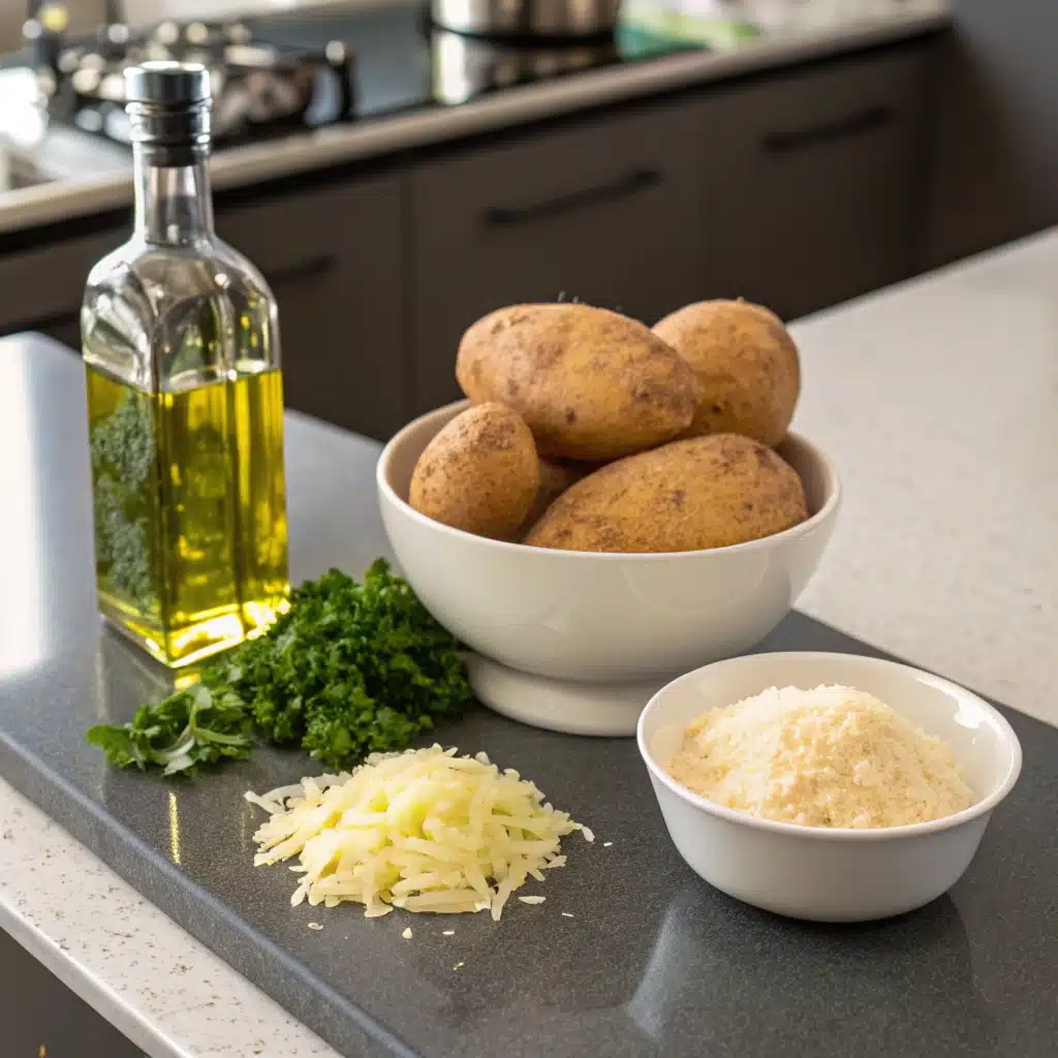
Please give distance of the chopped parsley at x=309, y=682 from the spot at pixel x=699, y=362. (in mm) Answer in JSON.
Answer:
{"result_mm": 213}
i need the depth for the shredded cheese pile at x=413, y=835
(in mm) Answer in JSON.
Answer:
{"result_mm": 930}
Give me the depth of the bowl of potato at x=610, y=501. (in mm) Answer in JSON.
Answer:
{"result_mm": 1001}
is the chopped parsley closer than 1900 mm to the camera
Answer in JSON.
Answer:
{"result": true}
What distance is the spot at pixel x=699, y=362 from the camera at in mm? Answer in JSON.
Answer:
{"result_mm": 1052}
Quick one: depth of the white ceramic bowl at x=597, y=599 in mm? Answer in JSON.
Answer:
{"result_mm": 985}
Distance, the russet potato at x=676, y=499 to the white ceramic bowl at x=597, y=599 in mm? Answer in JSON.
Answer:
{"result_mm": 52}
